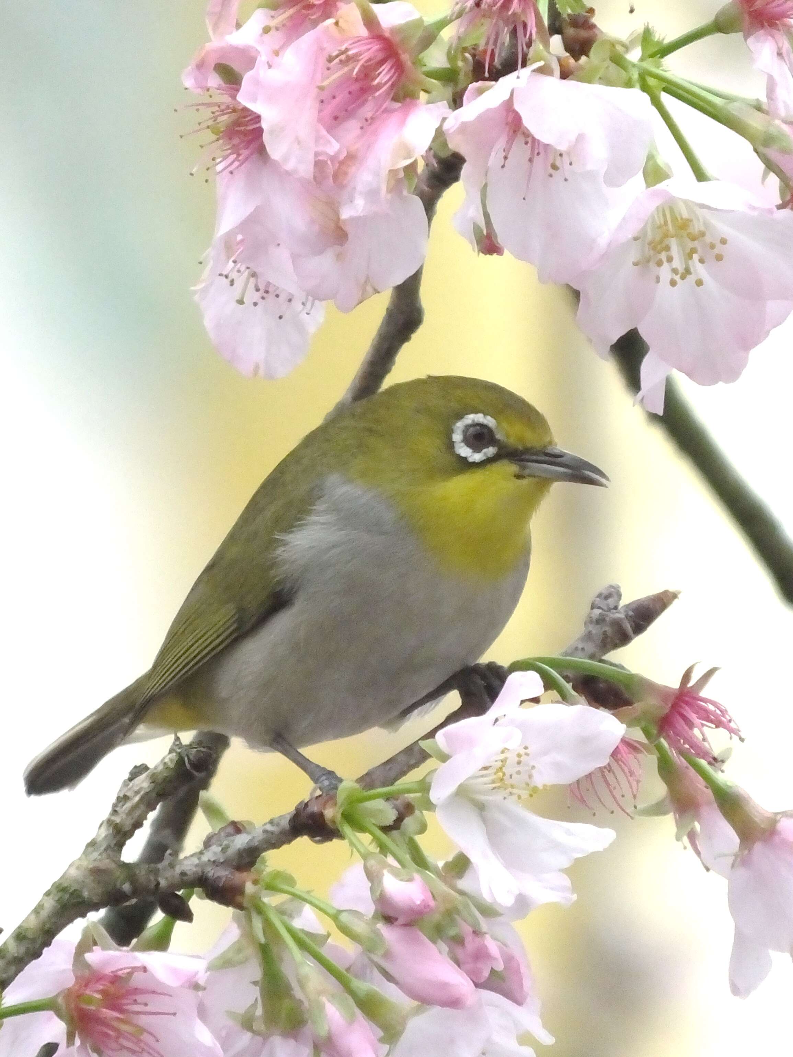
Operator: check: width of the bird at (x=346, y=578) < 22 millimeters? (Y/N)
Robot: N.
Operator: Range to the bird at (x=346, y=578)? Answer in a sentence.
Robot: The bird at (x=346, y=578) lies at roughly 282 millimeters from the camera.
